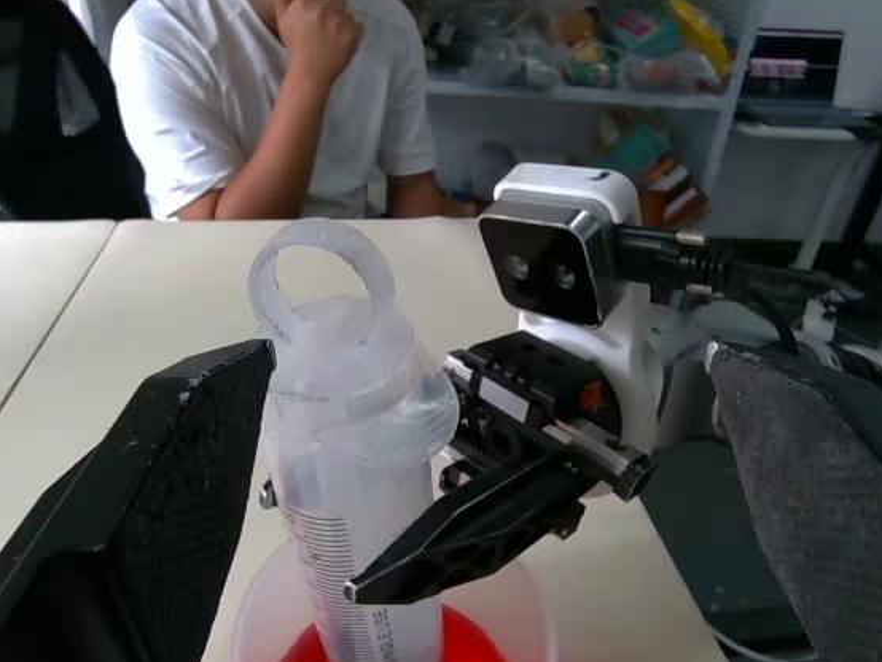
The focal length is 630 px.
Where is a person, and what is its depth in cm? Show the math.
Location: (282, 75)
Edge pixels: (113, 76), (427, 76)
Size in the image = 427 − 113 = 314 px
True size ≈ 44.2 cm
Depth = focal length × true size ÷ size in the image = 630 × 44.2 ÷ 314 = 88.7 cm
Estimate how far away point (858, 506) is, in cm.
6.7
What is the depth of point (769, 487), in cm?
8.4
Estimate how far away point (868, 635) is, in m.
0.06
